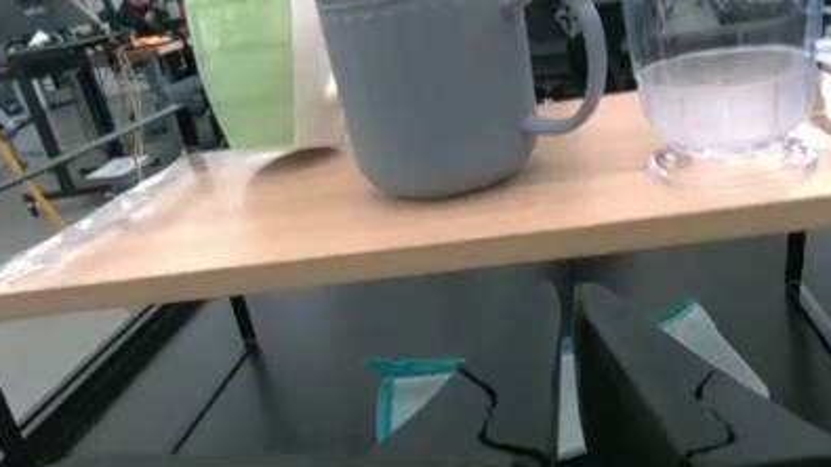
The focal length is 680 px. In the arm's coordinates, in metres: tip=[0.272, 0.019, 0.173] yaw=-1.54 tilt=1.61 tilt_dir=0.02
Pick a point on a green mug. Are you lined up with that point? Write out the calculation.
Green mug: pixel (249, 49)
Going straight down, the gripper lands: below the image
Gap right in the image ≈ -0.128 m
Gap up in the image ≈ 0.237 m
Image right, in the arm's axes = (cos(yaw), sin(yaw)) = (cos(-1.54), sin(-1.54)) = (0.031, -1.000)
Image up, in the arm's axes = (-sin(yaw), cos(yaw)) = (1.000, 0.031)
Move = gap right × image right + gap up × image up = -0.128 × (0.031, -1.000) + 0.237 × (1.000, 0.031) = (0.233, 0.135) m
New position = tip + move = (0.272, 0.019) + (0.233, 0.135) = (0.505, 0.154) m
Distance to move = √(0.233² + 0.135²) = 0.269 m
Lined up (within 0.02 m)? 0.269 ≥ 0.02, so no
